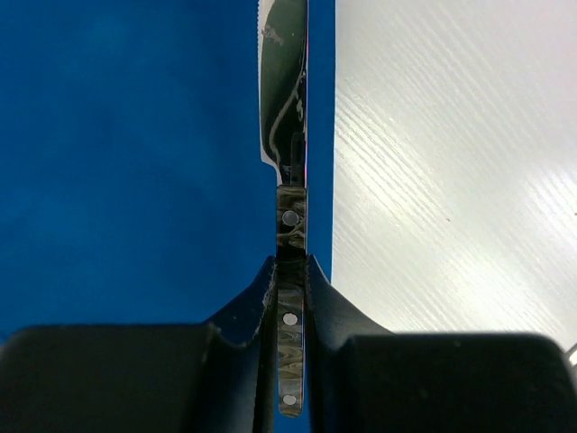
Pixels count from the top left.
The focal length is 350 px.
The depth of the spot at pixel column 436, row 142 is 20.7 centimeters.
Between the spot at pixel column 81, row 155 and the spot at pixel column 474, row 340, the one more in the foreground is the spot at pixel column 474, row 340.
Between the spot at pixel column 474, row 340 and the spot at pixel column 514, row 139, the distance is 22.5 centimeters.
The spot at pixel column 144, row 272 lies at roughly 19.6 centimeters from the camera.
